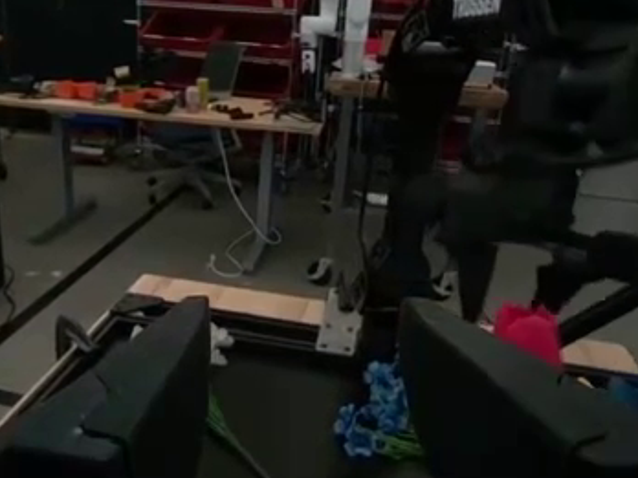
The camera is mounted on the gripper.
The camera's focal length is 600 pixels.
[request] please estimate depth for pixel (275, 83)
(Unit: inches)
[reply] 165.5 in
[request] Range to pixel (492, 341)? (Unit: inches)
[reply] 3.4 in
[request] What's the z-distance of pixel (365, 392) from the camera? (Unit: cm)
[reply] 75.2 cm
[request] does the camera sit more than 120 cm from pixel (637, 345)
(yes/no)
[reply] yes
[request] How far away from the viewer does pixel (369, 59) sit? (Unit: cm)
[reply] 290.3 cm
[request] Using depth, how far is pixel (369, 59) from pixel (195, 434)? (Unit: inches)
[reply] 116.7 in
